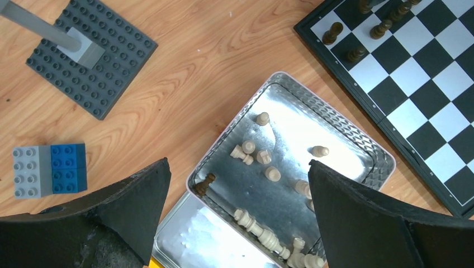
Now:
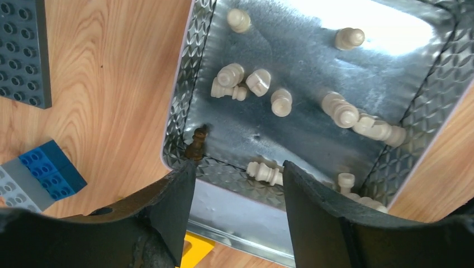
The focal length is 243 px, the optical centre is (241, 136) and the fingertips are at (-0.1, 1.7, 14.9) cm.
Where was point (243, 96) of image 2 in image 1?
[250, 162]
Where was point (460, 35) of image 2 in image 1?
[375, 170]
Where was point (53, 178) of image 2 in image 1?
[68, 172]
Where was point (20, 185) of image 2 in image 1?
[40, 167]
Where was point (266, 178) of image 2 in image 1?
[246, 224]
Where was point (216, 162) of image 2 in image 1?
[212, 202]
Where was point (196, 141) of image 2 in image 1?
[207, 181]
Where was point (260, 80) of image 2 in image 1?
[268, 154]
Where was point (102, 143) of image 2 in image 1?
[123, 160]
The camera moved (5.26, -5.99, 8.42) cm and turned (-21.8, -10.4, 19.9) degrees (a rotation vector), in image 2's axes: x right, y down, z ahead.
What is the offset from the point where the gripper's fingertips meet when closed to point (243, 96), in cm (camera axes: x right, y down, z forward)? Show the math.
In image 1: (250, 162)
Lens distortion: small
With the camera's turn undone = (250, 162) rotated by (21.8, 10.4, -19.9) degrees = (288, 56)
Shift in x = 288 - 243 = 45 px
Pixels from centre = 288 - 241 = 47 px
Depth = (focal length * move right - pixels from centre * move ahead) / shift = (243 * 5.26 - 47 * 8.42) / 45 = (1278.18 - 395.74) / 45 = 882.44 / 45 = 19.6 cm
Right of the camera = (x - centre x) * depth / focal length = (243 - 241) * 19.6 / 243 = 0.2 cm
Down from the camera = (y - centre y) * depth / focal length = (96 - 136) * 19.6 / 243 = -3.2 cm
From the fingertips = (right, down, depth) - fingertips = (0.2, -3.2, 19.6) - (-0.1, 1.7, 14.9) = (0.3, -4.9, 4.7) cm
Would the fingertips close on that exact spot? no
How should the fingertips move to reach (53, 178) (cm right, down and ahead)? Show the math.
In image 1: (68, 172)
Lens distortion: small
With the camera's turn undone = (68, 172) rotated by (21.8, 10.4, -19.9) degrees = (134, 125)
Shift in x = 134 - 53 = 81 px
Pixels from centre = 134 - 241 = -107 px
Depth = (focal length * move right - pixels from centre * move ahead) / shift = (243 * 5.26 - (-107) * 8.42) / 81 = (1278.18 - (-900.94)) / 81 = 2179.12 / 81 = 26.9 cm
Right of the camera ~ -21.2 cm
Down from the camera ~ 4.7 cm
From the fingertips = (right, down, depth) - fingertips = (-21.2, 4.7, 26.9) - (-0.1, 1.7, 14.9) = (-21.1, 3.0, 12.0) cm
Would the fingertips close on that exact spot? no
